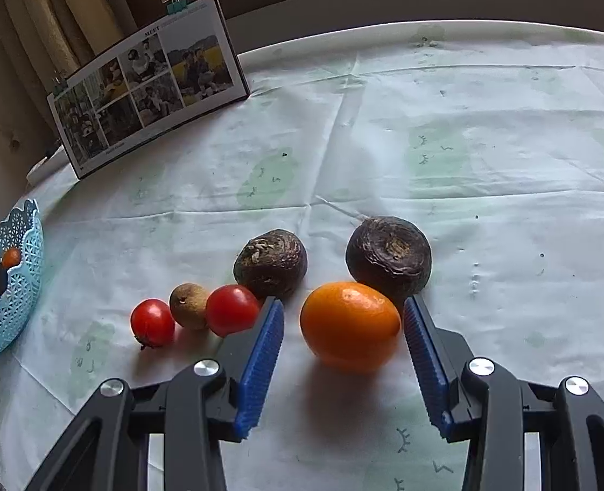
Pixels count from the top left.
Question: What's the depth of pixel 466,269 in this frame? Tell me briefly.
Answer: The z-distance from the camera to pixel 466,269 is 5.7 inches.

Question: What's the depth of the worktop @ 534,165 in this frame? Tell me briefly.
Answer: The z-distance from the camera to the worktop @ 534,165 is 6.6 inches.

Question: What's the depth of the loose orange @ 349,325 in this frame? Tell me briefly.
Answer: The z-distance from the camera to the loose orange @ 349,325 is 4.6 inches.

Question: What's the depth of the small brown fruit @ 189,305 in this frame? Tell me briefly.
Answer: The z-distance from the camera to the small brown fruit @ 189,305 is 6.5 inches.

